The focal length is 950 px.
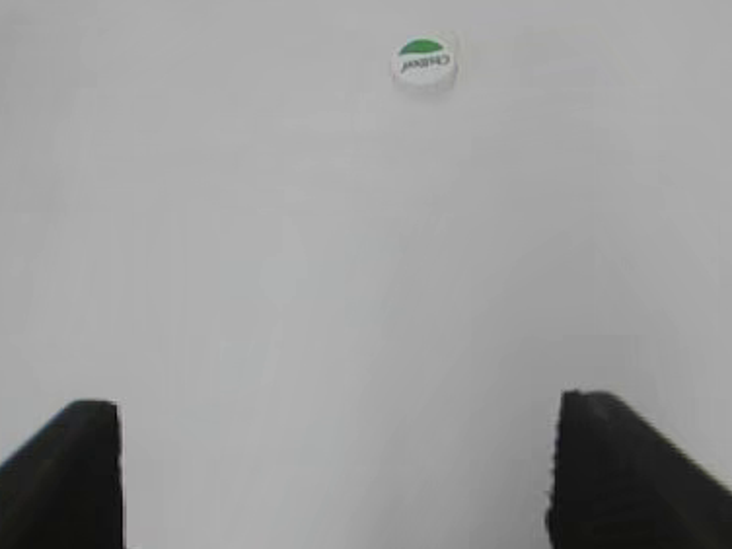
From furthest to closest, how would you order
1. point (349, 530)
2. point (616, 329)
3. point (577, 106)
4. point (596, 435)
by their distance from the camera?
point (577, 106), point (616, 329), point (349, 530), point (596, 435)

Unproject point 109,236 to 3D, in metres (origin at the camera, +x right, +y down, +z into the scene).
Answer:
(-0.114, -0.017, 0.423)

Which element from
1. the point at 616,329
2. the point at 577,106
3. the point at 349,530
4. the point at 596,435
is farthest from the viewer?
the point at 577,106

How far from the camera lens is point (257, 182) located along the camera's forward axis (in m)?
0.434

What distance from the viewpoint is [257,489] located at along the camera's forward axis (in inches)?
14.29

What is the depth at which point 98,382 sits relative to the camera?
0.388 meters

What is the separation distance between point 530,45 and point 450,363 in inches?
6.86

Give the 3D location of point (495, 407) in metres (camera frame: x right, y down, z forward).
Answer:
(0.051, 0.052, 0.375)

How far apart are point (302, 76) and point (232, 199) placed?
77mm

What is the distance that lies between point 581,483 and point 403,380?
0.274m

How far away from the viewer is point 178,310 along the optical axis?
403mm

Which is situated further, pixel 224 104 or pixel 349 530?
pixel 224 104

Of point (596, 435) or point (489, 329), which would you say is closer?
point (596, 435)

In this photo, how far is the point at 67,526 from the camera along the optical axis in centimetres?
9.8

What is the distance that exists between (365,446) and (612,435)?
27.1 centimetres

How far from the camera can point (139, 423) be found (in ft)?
1.241

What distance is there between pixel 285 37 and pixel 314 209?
10.4 cm

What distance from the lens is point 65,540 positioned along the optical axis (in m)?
0.097

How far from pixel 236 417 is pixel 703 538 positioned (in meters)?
0.305

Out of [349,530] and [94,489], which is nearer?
[94,489]

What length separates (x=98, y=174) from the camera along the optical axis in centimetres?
44.0

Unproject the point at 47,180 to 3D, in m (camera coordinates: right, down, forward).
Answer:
(-0.147, -0.044, 0.440)

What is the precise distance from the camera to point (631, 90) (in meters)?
0.450
